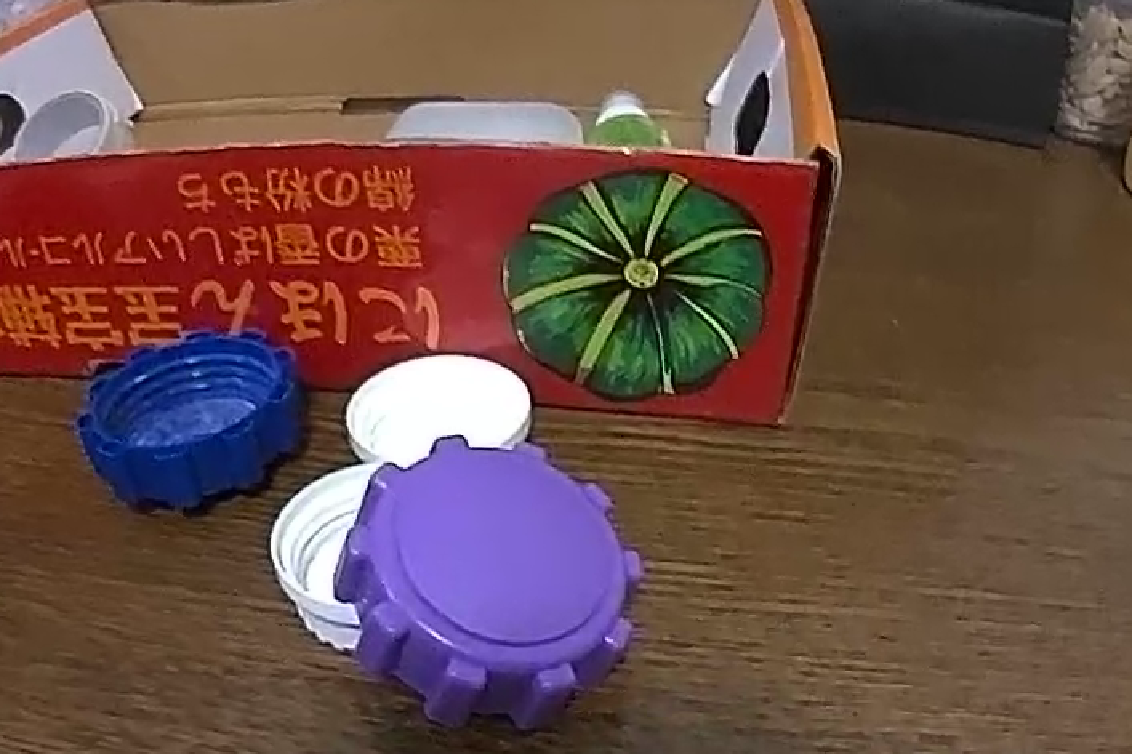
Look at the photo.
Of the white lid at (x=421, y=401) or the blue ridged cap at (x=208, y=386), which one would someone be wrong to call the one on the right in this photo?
The blue ridged cap
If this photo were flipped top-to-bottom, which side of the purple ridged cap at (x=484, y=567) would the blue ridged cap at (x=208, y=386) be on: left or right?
Left
